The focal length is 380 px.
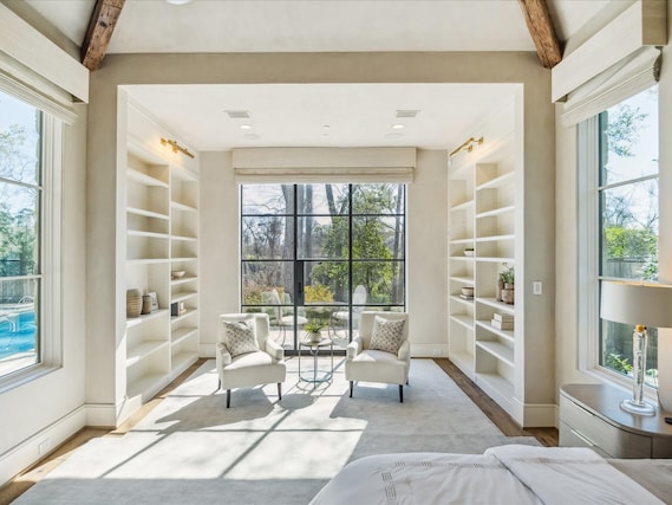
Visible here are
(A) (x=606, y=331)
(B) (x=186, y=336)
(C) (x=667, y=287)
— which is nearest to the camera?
(C) (x=667, y=287)

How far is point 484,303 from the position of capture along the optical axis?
4.47 m

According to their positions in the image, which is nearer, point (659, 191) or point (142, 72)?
point (659, 191)

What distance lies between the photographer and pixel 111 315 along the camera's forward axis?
326 centimetres

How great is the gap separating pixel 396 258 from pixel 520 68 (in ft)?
10.1

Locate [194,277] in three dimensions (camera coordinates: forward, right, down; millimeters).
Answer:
(5471, -2082, 365)

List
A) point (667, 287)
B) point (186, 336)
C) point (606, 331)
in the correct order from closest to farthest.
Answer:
point (667, 287) < point (606, 331) < point (186, 336)

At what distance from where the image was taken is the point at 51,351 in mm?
2986

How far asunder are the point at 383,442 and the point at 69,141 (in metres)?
3.56

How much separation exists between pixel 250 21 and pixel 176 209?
3.00 metres

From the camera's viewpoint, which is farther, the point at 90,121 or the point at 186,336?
the point at 186,336

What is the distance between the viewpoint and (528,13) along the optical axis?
121 inches

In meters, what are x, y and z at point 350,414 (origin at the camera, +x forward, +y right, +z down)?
(3.54, 0.13, 1.53)

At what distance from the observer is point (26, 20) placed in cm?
268

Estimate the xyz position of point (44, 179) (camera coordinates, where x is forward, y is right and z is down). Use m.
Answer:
(2.94, -2.31, -0.58)

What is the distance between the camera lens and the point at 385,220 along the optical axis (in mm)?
5804

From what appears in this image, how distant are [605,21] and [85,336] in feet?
15.9

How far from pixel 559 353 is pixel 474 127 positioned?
2.68 meters

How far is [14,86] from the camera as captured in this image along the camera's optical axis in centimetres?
252

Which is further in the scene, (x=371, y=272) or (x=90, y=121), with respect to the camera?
(x=371, y=272)

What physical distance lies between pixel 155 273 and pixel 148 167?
51.7 inches

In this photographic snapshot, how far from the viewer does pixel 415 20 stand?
316 cm

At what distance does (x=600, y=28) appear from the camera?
2.83 metres
